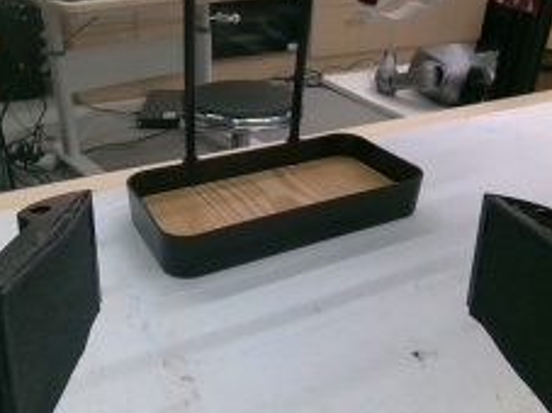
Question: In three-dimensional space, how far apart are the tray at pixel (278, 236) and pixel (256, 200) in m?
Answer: 0.055

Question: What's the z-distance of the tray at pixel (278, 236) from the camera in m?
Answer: 0.339

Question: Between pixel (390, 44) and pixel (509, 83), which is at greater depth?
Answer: pixel (390, 44)

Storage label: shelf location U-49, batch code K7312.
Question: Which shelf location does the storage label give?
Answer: U-49

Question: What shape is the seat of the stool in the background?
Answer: Round

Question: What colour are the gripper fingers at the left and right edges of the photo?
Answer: The gripper fingers are black.

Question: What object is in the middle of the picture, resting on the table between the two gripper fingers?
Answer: It is a tray with a wooden base.

